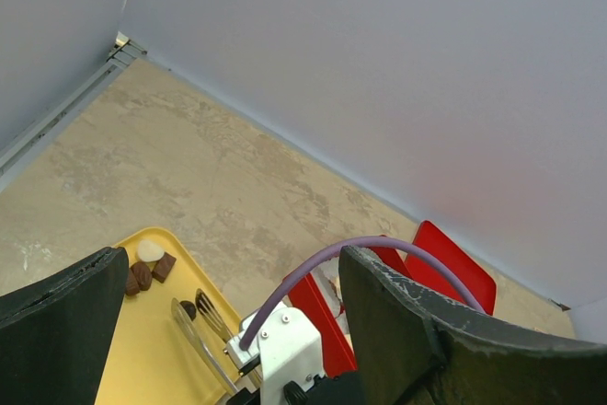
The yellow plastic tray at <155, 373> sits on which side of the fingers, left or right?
The yellow plastic tray at <155, 373> lies to the gripper's left.
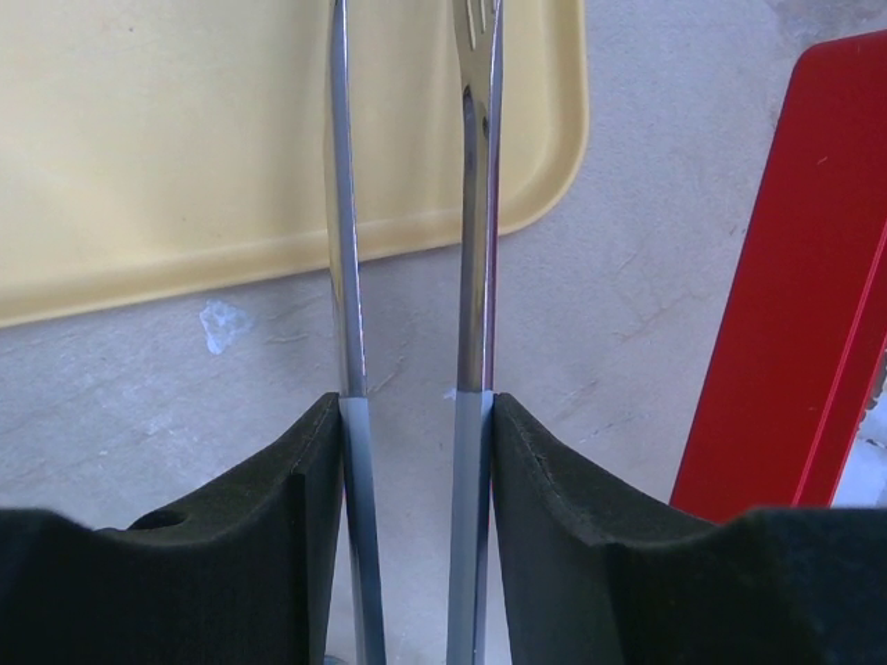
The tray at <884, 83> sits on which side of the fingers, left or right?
The tray at <884, 83> lies to the gripper's right.
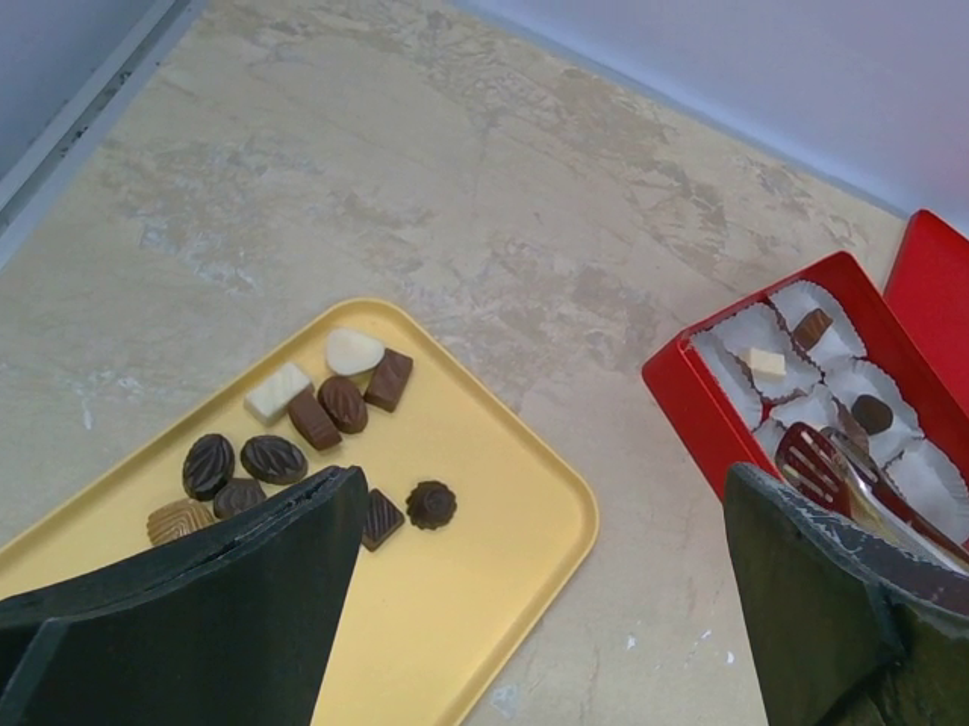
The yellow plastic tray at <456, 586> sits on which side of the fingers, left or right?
The yellow plastic tray at <456, 586> lies to the gripper's left.
